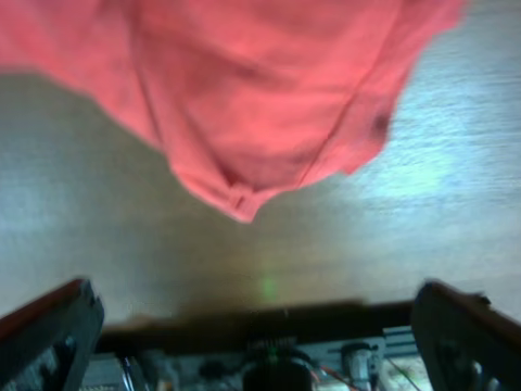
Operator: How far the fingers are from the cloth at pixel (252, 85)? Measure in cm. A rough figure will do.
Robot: Around 12cm
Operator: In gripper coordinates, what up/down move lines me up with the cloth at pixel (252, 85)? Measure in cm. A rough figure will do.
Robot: 5cm up
